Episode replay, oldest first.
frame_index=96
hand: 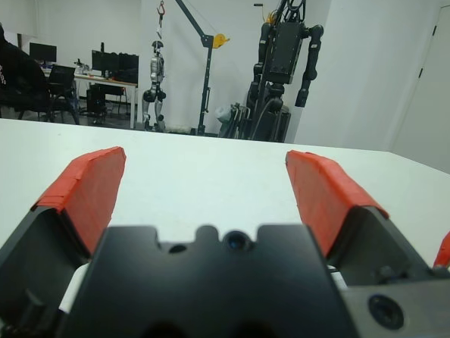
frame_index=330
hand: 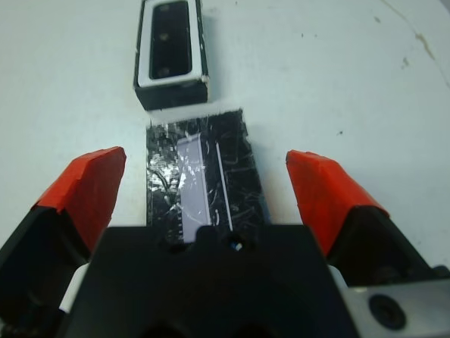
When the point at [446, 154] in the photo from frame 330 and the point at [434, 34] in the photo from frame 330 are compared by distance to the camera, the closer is the point at [446, 154] in the photo from frame 330.
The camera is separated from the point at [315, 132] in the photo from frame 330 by 0.15 m.
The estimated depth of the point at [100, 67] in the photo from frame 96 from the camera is 3.39 m.
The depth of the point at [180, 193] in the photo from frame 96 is 0.36 m.
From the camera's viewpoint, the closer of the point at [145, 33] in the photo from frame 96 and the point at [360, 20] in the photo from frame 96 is the point at [360, 20] in the photo from frame 96.
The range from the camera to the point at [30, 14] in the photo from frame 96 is 3.47 m.
